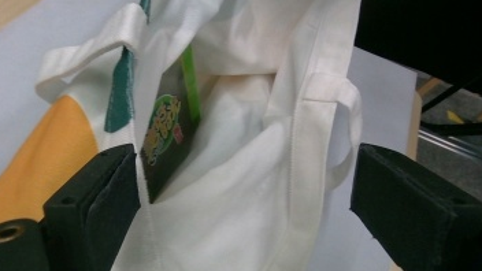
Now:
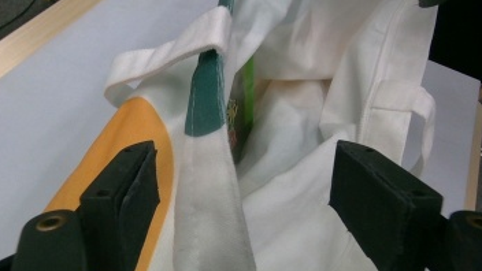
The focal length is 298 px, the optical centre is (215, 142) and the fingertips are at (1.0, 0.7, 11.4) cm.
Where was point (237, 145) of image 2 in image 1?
[185, 140]
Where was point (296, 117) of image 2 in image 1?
[238, 110]
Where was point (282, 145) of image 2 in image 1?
[222, 138]
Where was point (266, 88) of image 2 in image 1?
[214, 83]
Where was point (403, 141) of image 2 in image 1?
[329, 130]
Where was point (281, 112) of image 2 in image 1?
[224, 107]
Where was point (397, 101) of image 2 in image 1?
[325, 93]
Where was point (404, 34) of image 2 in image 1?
[333, 29]
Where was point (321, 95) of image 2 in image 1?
[267, 88]
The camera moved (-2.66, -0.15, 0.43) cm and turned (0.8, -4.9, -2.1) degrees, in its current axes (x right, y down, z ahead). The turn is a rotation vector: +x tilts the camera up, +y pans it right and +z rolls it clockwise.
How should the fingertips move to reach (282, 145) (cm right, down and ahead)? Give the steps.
Same point in image 1: (222, 138)
Lens distortion: small
With the camera's turn undone = (222, 138) rotated by (-0.8, 4.9, 2.1) degrees = (248, 143)
Disparity in x = 248 - 282 = -34 px
Pixels from centre = 248 - 215 = 33 px
Depth = (focal length × move right - pixels from centre × move ahead) / disparity = (298 × (-2.66) - 33 × 0.43) / (-34) = (-792.68 - 14.19) / (-34) = -806.87 / (-34) = 23.7 cm
Right of the camera = (x - centre x) × depth / focal length = (282 - 215) × 23.7 / 298 = 5.3 cm
Down from the camera = (y - centre y) × depth / focal length = (145 - 142) × 23.7 / 298 = 0.2 cm
From the fingertips = (right, down, depth) - fingertips = (5.3, 0.2, 23.7) - (1.0, 0.7, 11.4) = (4.3, -0.5, 12.3) cm
Between the fingers? no
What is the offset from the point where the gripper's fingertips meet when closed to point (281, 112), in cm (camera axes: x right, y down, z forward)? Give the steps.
Same point in image 1: (224, 107)
Lens distortion: small
With the camera's turn undone = (224, 107) rotated by (-0.8, 4.9, 2.1) degrees = (251, 112)
Disparity in x = 251 - 281 = -30 px
Pixels from centre = 251 - 215 = 36 px
Depth = (focal length × move right - pixels from centre × move ahead) / disparity = (298 × (-2.66) - 36 × 0.43) / (-30) = (-792.68 - 15.48) / (-30) = -808.16 / (-30) = 26.9 cm
Right of the camera = (x - centre x) × depth / focal length = (281 - 215) × 26.9 / 298 = 6.0 cm
Down from the camera = (y - centre y) × depth / focal length = (112 - 142) × 26.9 / 298 = -2.7 cm
From the fingertips = (right, down, depth) - fingertips = (6.0, -2.7, 26.9) - (1.0, 0.7, 11.4) = (5.0, -3.4, 15.5) cm
Between the fingers? no
